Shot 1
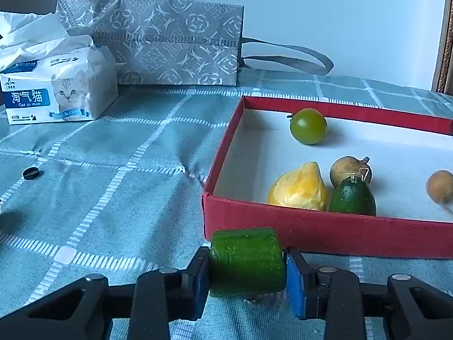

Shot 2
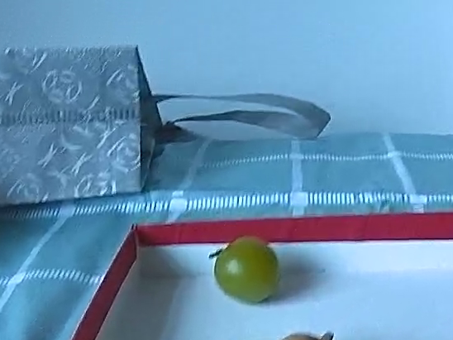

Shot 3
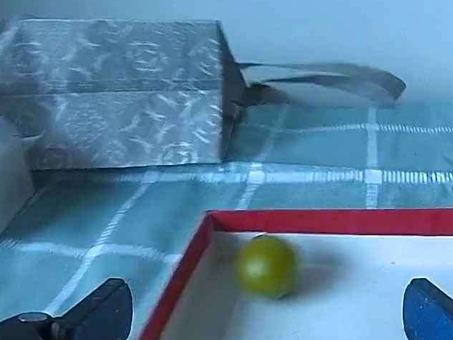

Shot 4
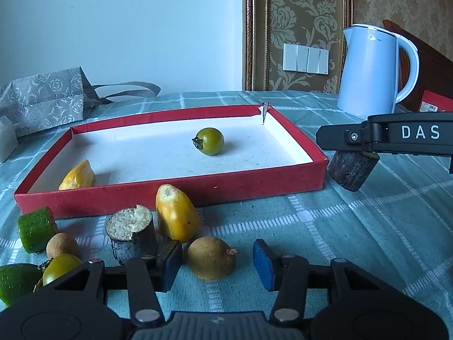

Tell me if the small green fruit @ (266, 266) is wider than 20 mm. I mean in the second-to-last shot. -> yes
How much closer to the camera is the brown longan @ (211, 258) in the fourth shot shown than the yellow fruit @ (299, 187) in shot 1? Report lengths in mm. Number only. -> 72
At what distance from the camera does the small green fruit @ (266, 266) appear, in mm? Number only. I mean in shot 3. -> 278
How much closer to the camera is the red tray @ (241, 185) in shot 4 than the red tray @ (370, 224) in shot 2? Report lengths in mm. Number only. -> 155
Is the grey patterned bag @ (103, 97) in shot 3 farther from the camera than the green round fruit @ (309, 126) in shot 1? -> yes
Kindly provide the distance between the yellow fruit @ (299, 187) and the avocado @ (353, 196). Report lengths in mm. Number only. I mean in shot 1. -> 36
